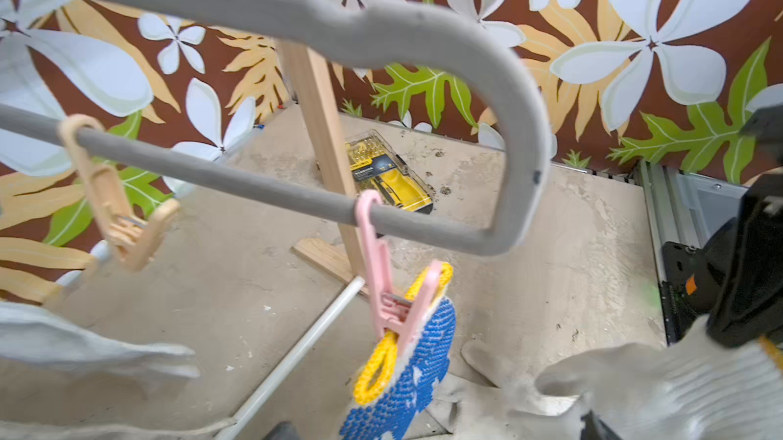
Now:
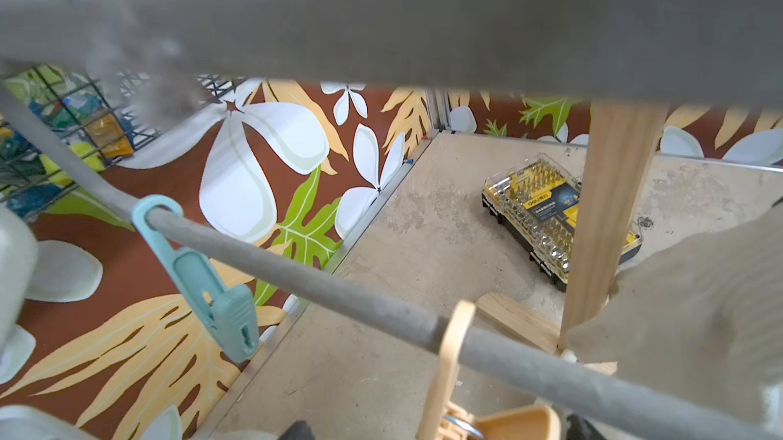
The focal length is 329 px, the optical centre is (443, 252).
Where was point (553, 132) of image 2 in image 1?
[399, 117]
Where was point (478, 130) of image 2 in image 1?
[337, 108]
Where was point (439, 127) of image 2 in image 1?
[297, 100]
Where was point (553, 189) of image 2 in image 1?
[374, 158]
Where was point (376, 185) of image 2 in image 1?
[219, 144]
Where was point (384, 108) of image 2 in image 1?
[226, 68]
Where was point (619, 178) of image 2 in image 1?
[318, 115]
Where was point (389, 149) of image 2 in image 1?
[234, 110]
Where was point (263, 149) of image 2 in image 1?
[58, 79]
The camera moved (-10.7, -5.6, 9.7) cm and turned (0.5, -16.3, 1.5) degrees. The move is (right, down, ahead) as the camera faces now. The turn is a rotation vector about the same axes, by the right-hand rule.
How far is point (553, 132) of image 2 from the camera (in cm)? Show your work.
Match in image 1: (399, 117)
Lens distortion: small, but non-square pixels can throw off triangulation
Depth by eye ≈ 63.3 cm
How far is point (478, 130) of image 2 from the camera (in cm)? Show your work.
Match in image 1: (337, 108)
Lens distortion: small, but non-square pixels can throw off triangulation
Depth by eye ≈ 70.5 cm
